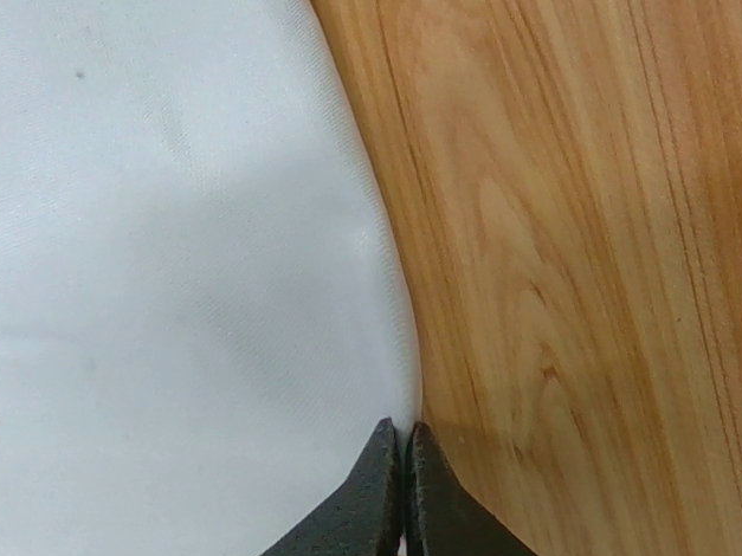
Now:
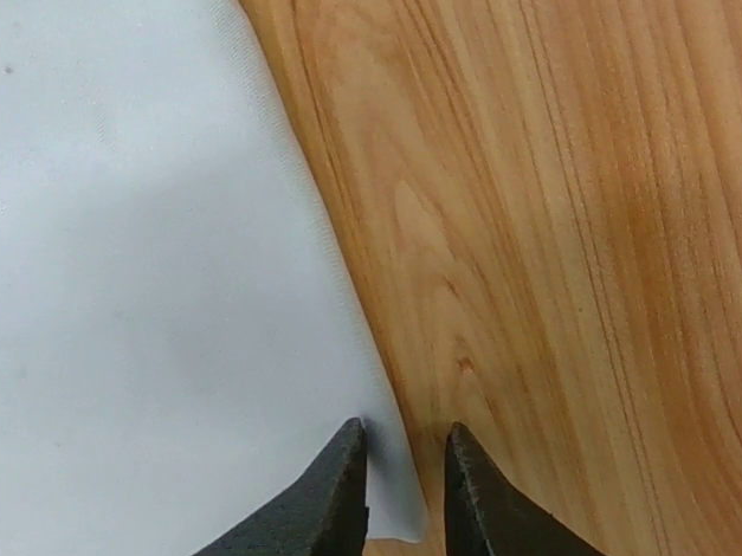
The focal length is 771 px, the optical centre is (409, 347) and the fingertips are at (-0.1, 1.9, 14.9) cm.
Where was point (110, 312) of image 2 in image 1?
[172, 315]
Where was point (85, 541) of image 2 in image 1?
[158, 535]
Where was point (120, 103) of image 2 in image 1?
[187, 108]
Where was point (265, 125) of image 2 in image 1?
[332, 131]
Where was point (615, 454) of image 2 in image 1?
[713, 478]
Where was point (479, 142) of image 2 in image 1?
[573, 136]
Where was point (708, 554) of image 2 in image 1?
out of view
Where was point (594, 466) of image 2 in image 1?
[689, 489]
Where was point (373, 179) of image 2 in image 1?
[456, 174]
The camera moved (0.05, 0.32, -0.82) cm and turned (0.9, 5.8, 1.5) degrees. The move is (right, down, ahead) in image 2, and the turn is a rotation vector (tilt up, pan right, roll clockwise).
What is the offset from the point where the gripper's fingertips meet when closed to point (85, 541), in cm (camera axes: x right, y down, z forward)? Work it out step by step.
In image 1: (158, 535)
Lens distortion: small
Corrected for the turn = (158, 535) rotated by (-0.9, -5.8, -1.5) degrees = (73, 563)
Disparity in y = 563 − 541 = 22 px
Pixels from centre = 563 − 347 = 216 px
Depth = (focal length × move down − pixels from centre × move ahead) / disparity = (771 × 0.32 − 216 × (-0.82)) / 22 = (246.72 − (-177.12)) / 22 = 423.84 / 22 = 19.3 cm
Right of the camera = (x − centre x) × depth / focal length = (85 − 409) × 19.3 / 771 = -8.1 cm
Down from the camera = (y − centre y) × depth / focal length = (541 − 347) × 19.3 / 771 = 4.9 cm
Offset = (right, down, depth) − fingertips = (-8.1, 4.9, 19.3) − (-0.1, 1.9, 14.9) = (-8.0, 3.0, 4.4) cm
Would the fingertips close on that exact spot? no
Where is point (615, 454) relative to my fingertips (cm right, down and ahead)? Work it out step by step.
In image 1: (713, 478)
Lens distortion: small
Corrected for the turn = (713, 478) rotated by (-0.9, -5.8, -1.5) degrees = (630, 479)
Disparity in y = 479 − 454 = 25 px
Pixels from centre = 479 − 347 = 132 px
Depth = (focal length × move down − pixels from centre × move ahead) / disparity = (771 × 0.32 − 132 × (-0.82)) / 25 = (246.72 − (-108.24)) / 25 = 354.96 / 25 = 14.2 cm
Right of the camera = (x − centre x) × depth / focal length = (615 − 409) × 14.2 / 771 = 3.8 cm
Down from the camera = (y − centre y) × depth / focal length = (454 − 347) × 14.2 / 771 = 2.0 cm
Offset = (right, down, depth) − fingertips = (3.8, 2.0, 14.2) − (-0.1, 1.9, 14.9) = (3.9, 0.1, -0.7) cm
Would the fingertips close on that exact spot? maybe
